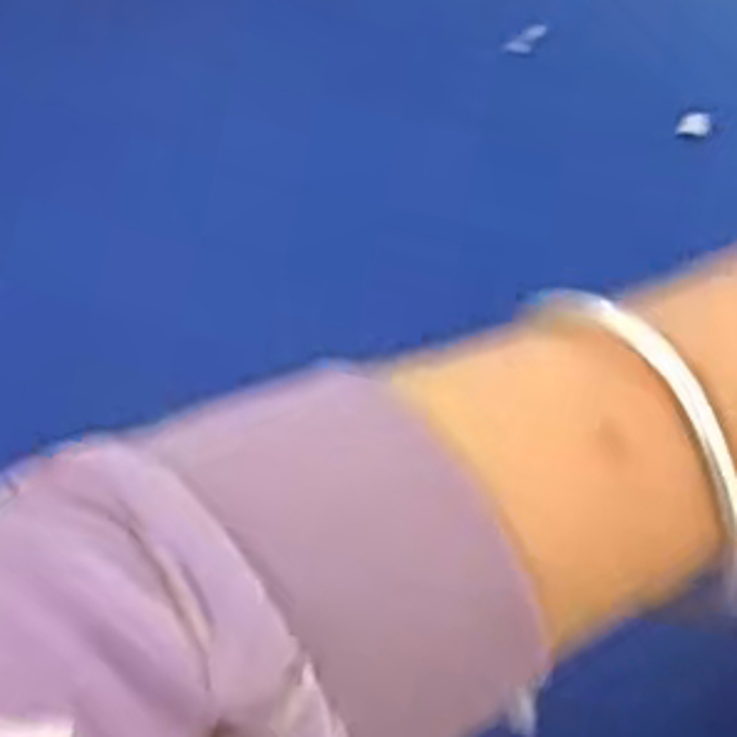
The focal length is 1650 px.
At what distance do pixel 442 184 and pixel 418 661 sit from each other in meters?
0.38

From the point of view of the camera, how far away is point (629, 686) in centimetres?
39.9

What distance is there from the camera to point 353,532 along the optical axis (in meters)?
0.29

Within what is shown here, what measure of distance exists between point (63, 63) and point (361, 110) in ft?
0.37

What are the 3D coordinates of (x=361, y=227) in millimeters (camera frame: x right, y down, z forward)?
(-3, -55, 645)

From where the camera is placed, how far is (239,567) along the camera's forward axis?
269 millimetres

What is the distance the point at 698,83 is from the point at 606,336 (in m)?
0.39

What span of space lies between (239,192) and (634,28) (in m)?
0.17

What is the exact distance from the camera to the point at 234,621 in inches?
10.43

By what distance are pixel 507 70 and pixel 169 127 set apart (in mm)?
134

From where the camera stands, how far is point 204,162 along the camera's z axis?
0.62m

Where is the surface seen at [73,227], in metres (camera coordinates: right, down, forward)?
(-0.106, -0.052, 0.610)

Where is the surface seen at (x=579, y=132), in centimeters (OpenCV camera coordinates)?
(8.5, -9.5, 65.7)

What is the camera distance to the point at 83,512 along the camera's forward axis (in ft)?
0.90

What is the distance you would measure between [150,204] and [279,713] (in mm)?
382

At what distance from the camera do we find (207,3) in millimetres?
615

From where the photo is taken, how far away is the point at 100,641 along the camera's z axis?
26.0 cm

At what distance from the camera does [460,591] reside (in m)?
0.30
